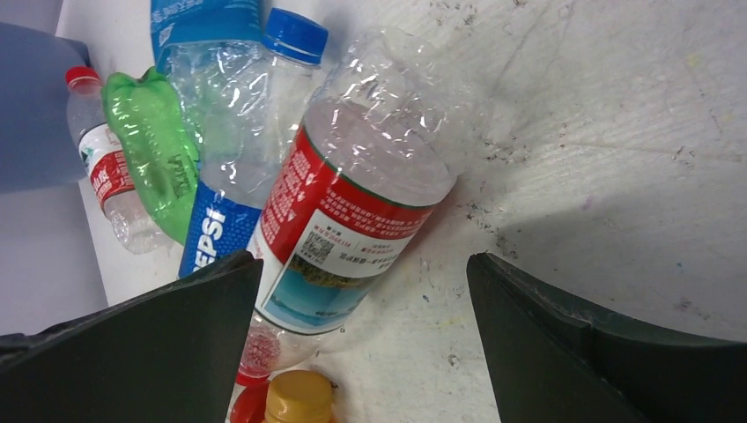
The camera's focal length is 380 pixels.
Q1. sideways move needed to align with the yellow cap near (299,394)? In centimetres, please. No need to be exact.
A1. Should be 4 cm to the left.

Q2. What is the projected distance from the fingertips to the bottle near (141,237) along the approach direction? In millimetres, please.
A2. 147 mm from the fingertips.

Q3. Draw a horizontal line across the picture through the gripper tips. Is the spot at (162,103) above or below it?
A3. The spot at (162,103) appears above the gripper tips in the picture.

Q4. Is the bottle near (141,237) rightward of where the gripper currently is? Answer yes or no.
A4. No

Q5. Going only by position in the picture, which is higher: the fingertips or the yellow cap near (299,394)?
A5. In the picture, the fingertips appear higher than the yellow cap near (299,394).

